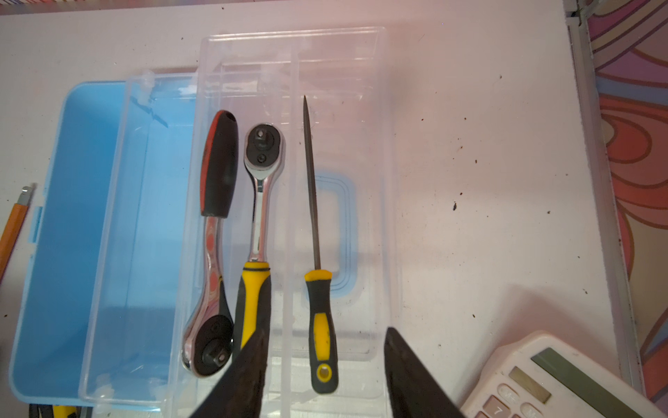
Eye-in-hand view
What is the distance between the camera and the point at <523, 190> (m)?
0.250 metres.

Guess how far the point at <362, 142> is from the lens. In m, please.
0.274 metres.

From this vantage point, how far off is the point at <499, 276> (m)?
0.238 metres.

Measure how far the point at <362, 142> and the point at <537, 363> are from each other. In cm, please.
24.9 centimetres.

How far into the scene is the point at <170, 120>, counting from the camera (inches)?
11.3 inches.

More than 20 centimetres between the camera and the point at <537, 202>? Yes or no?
Yes.

